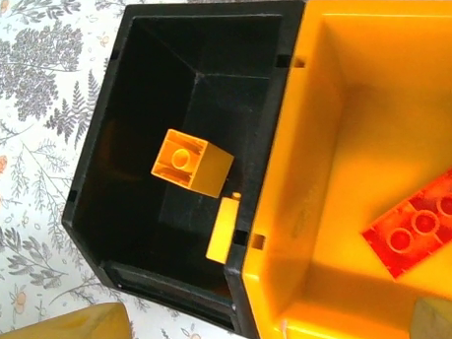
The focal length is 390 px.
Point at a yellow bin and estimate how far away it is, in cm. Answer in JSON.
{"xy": [408, 89], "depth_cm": 23.9}
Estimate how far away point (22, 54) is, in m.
0.399
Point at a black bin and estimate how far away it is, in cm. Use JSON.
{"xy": [200, 71], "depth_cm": 30.0}
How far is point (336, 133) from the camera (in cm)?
24.6
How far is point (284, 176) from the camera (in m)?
0.178
